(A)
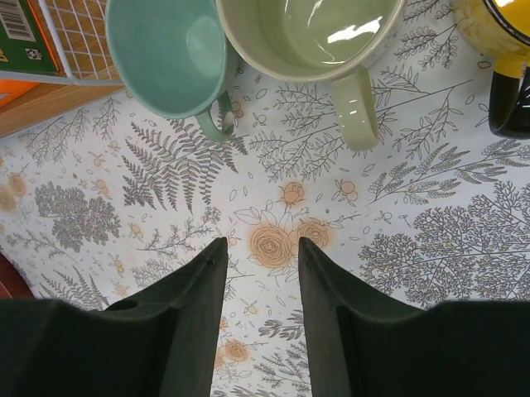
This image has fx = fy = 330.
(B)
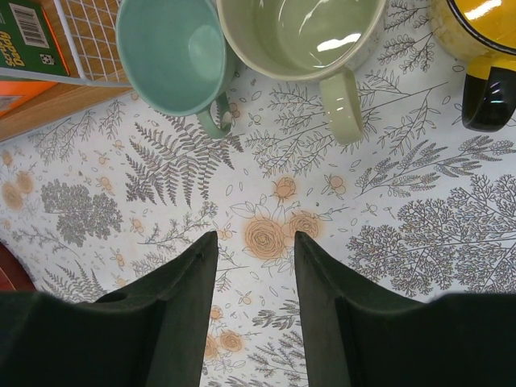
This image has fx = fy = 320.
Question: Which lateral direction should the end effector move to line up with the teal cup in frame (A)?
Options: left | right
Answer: left

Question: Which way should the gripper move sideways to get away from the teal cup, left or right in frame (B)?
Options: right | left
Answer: right

